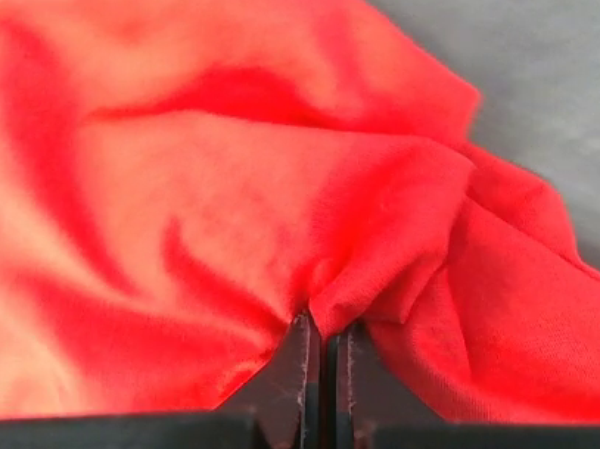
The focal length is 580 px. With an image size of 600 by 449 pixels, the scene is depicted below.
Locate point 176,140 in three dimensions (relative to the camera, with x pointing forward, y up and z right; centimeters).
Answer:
(13.8, 1.9, -2.9)

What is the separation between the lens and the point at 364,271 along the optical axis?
121 millimetres

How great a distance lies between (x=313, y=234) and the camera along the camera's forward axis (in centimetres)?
12.9

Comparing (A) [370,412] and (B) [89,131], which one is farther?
(B) [89,131]

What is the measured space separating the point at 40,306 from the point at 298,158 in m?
0.075

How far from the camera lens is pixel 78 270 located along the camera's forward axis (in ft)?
0.472

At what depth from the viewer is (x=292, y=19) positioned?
0.129m

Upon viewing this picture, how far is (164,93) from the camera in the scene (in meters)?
0.139

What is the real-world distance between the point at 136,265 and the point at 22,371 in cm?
5.0

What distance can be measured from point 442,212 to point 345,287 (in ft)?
0.086

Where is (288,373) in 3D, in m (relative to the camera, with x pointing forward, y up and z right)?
(0.101, -0.026, -0.002)

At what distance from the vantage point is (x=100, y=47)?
14.1cm

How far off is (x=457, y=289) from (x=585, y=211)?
36 millimetres

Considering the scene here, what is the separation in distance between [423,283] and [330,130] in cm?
4.0

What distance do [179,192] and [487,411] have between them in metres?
0.086

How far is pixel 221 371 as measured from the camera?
0.137 metres

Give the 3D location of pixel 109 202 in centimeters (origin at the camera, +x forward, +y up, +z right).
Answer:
(14.3, 0.5, -4.6)

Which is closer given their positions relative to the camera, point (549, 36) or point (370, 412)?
point (370, 412)

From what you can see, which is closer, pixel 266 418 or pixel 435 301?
pixel 266 418

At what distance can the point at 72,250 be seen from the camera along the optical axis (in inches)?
5.64

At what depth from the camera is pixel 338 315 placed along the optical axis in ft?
0.399
